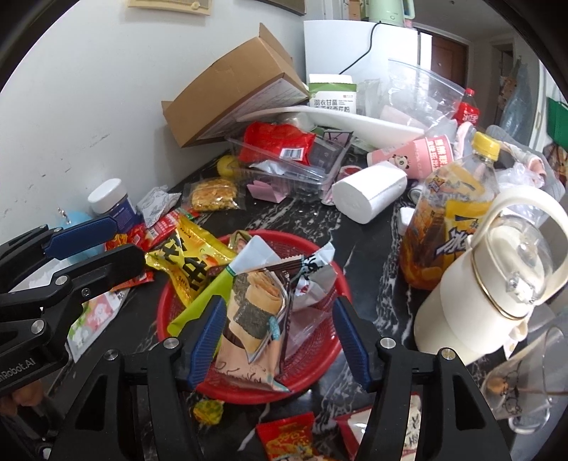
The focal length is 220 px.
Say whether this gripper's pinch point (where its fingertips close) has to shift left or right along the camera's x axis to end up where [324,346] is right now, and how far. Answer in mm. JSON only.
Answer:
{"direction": "right", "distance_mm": 35}

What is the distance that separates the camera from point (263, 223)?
1.130 ft

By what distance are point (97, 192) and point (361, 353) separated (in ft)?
1.412

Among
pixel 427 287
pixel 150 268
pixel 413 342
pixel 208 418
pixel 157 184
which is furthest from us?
pixel 157 184

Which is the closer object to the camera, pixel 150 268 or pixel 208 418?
pixel 208 418

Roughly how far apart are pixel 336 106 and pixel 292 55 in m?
0.517

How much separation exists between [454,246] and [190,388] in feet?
0.787

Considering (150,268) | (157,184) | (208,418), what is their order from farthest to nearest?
(157,184)
(150,268)
(208,418)

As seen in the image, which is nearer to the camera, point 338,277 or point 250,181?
point 338,277

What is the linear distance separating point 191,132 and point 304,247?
0.290 m

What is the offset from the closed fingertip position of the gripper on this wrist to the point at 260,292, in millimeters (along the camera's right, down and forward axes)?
(-15, 1, 31)

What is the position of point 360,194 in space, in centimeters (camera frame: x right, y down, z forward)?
(11.8, -7.0, 29.6)

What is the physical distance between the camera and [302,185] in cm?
36.1

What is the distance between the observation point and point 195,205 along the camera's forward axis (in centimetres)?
36.3

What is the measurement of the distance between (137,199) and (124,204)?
0.096 meters

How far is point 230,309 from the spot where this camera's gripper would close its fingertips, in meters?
0.058

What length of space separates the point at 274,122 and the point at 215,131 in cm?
12.5

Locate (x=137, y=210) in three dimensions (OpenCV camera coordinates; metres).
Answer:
(-0.280, -0.062, 0.363)

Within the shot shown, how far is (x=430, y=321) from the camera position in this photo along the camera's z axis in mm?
162

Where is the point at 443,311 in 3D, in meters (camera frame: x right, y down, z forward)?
(0.138, 0.058, 0.138)

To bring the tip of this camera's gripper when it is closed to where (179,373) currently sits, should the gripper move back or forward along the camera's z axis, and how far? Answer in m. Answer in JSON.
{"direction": "back", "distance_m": 0.068}

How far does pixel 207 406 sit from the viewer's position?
0.146 m

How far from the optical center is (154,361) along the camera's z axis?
61 mm

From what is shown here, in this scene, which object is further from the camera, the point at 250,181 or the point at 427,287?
the point at 250,181

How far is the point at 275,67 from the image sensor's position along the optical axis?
0.804 feet

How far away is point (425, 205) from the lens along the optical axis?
191mm

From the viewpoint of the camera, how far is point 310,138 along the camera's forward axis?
36.7 centimetres
